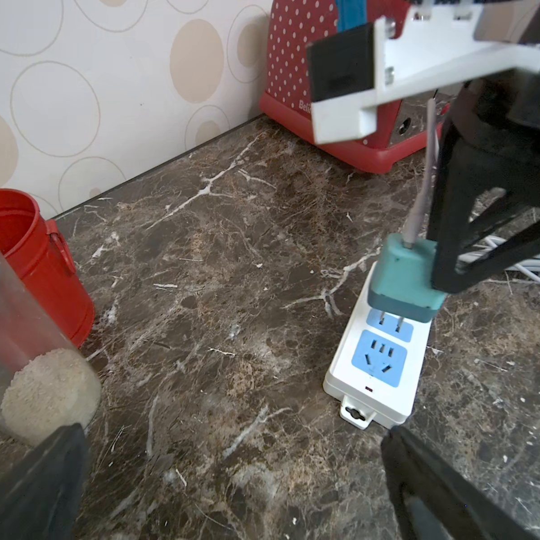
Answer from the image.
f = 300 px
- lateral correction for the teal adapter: Right.
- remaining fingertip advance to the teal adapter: 10.7 cm.
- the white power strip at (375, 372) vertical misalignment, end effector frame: Down by 7.7 cm.
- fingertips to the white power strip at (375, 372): 16.8 cm.
